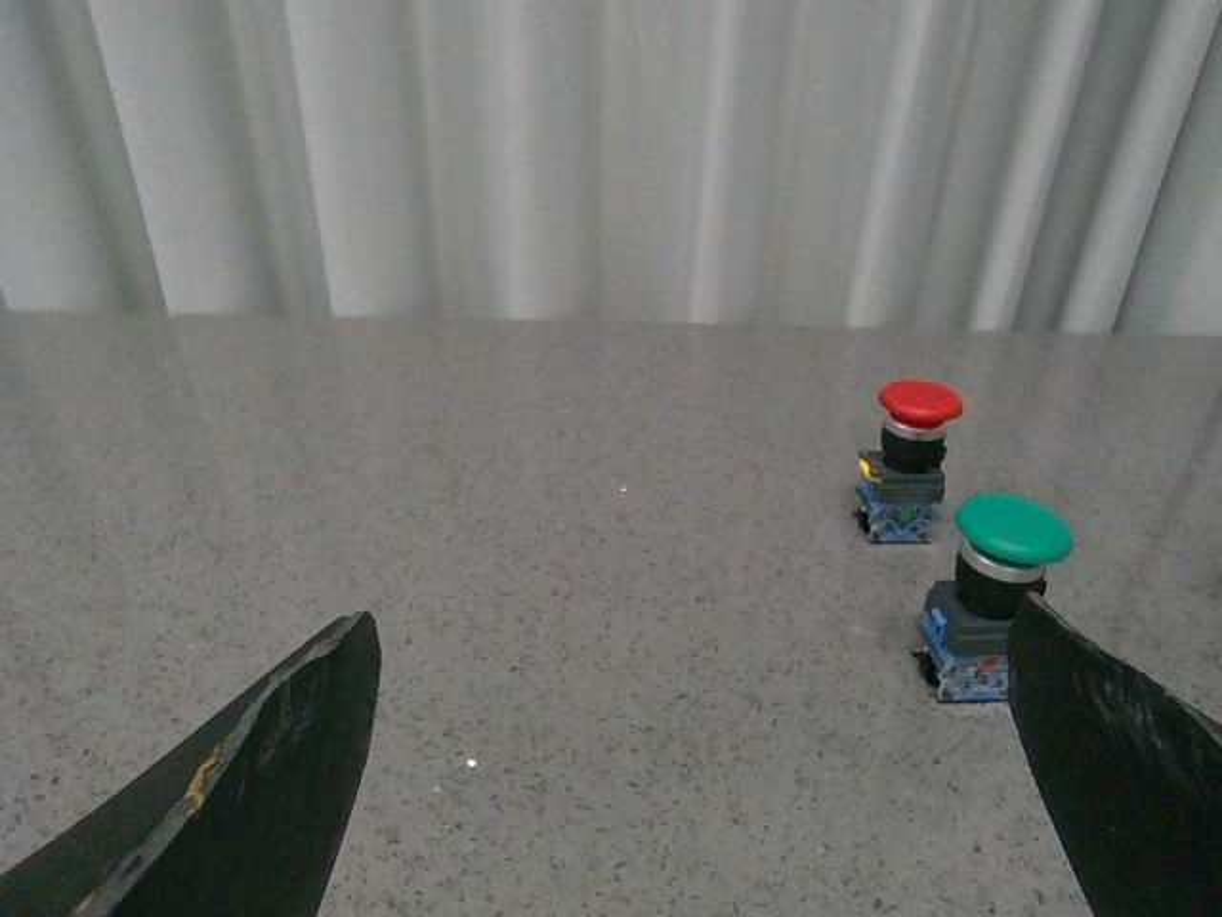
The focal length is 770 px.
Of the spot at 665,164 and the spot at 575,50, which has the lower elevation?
The spot at 665,164
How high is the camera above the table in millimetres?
221 millimeters
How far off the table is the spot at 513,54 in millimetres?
214 millimeters
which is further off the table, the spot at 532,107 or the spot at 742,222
The spot at 532,107
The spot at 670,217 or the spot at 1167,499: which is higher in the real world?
The spot at 670,217
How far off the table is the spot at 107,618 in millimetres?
0 millimeters
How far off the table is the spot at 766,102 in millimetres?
181 millimeters
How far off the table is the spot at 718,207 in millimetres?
101 millimeters
